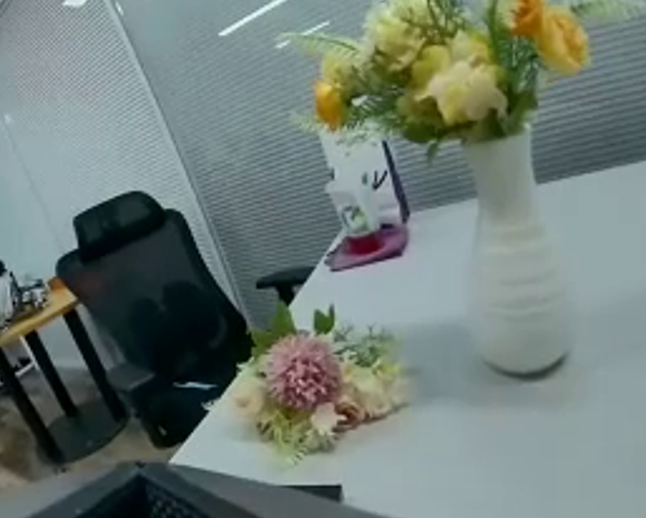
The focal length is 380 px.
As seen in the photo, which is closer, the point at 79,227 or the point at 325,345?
the point at 325,345

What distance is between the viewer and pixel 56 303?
130.3 cm

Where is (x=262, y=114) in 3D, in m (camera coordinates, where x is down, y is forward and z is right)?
(-0.548, 1.425, -0.200)

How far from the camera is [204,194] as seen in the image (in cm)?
161.6

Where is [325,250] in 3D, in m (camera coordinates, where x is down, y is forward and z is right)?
(-0.034, 1.573, 0.010)

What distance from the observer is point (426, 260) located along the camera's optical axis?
675 mm

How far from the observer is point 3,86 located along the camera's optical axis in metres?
1.640

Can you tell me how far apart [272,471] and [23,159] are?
2.447m

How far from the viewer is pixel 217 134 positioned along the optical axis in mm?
1497

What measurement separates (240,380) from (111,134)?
1707 mm

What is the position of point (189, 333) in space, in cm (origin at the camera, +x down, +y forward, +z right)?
(25.7, 124.1, -44.1)

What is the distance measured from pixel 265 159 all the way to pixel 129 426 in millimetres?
1452

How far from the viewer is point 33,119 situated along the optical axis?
1.681m

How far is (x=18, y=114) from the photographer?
1689mm

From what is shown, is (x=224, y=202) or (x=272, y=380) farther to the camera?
(x=224, y=202)

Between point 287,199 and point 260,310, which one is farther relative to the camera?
point 260,310

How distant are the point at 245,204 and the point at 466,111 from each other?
1.388 meters

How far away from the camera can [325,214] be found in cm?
152.0

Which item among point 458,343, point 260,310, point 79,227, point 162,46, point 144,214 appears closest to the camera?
point 458,343

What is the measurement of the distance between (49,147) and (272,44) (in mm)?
1409

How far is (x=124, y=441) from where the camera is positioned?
5.026 feet

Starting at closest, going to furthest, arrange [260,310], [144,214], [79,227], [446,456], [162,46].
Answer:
[446,456], [79,227], [144,214], [162,46], [260,310]

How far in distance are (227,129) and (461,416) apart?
1.403 meters
